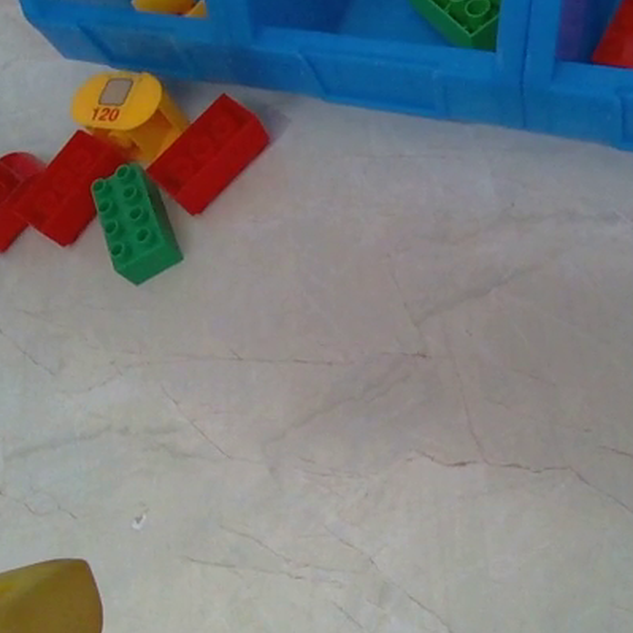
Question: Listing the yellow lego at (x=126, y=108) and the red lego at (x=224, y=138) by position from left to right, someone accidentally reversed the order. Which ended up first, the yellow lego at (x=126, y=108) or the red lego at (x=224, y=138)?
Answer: the red lego

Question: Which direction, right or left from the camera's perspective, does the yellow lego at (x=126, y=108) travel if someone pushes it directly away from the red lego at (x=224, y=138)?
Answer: left

